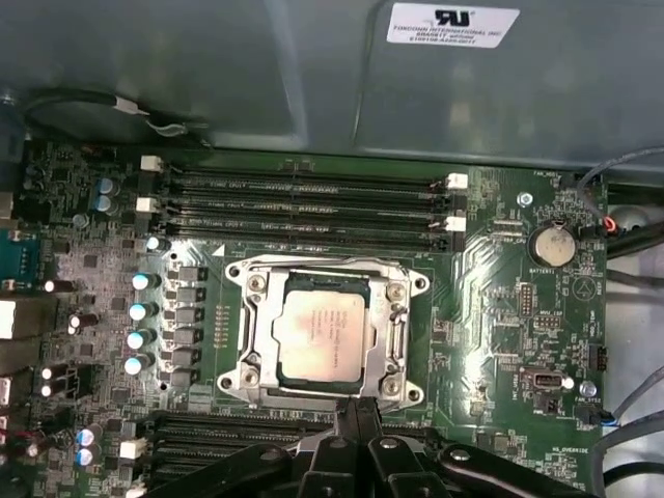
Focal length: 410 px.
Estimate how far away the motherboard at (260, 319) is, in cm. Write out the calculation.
Real size ≈ 28.1 cm
Edge pixels: (53, 319), (604, 319)
Size in pixels = 604 - 53 = 551 px
Distance from the camera = focal length * real size / size in pixels = 410 * 28.1 / 551 = 20.9 cm
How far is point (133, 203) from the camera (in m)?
0.211
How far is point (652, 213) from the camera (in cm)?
22.6
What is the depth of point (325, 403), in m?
0.203
